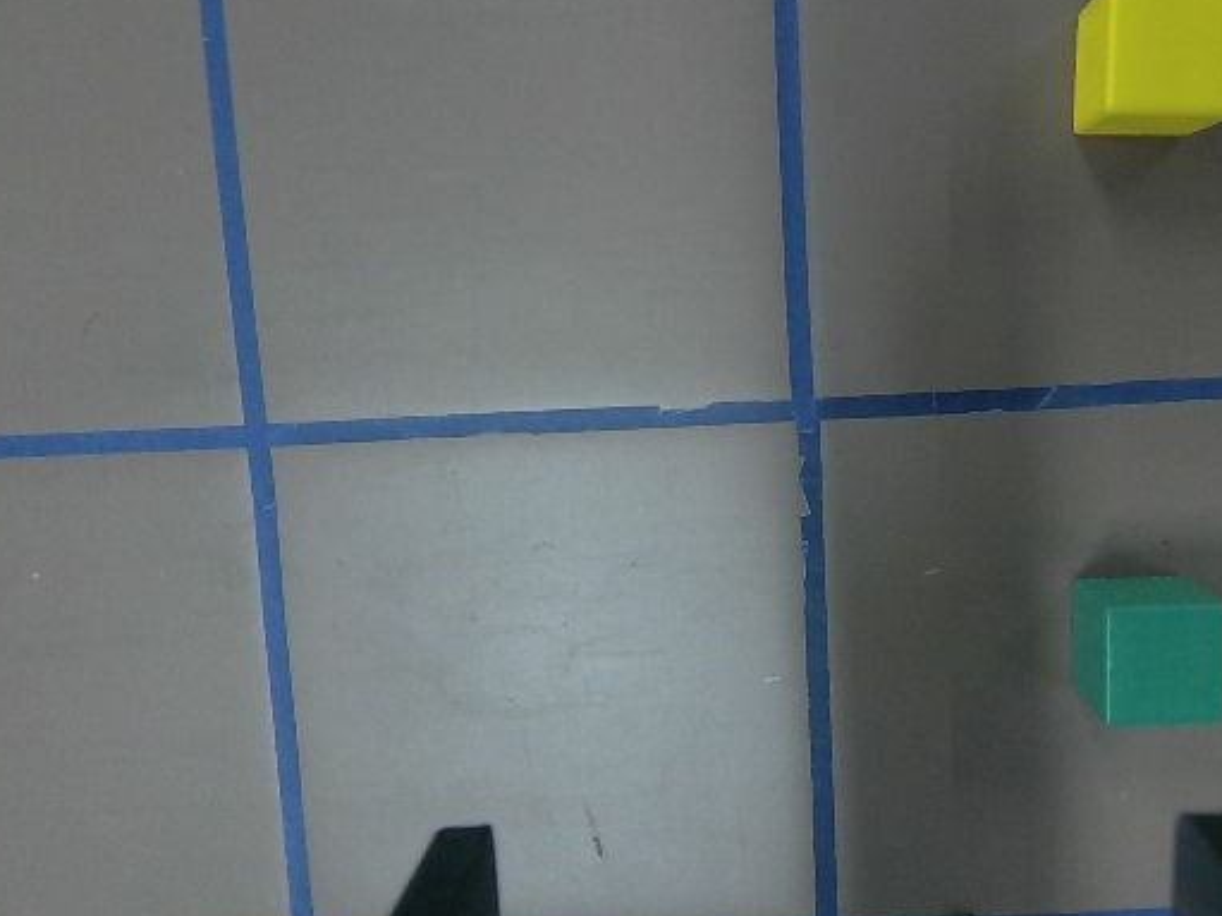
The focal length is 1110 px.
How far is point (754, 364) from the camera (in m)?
0.478
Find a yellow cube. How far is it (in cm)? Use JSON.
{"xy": [1161, 41], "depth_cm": 41.3}
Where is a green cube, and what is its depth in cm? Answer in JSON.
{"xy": [1151, 634], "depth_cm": 44.2}
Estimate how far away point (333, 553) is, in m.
0.491
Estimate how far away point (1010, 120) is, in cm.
46.4
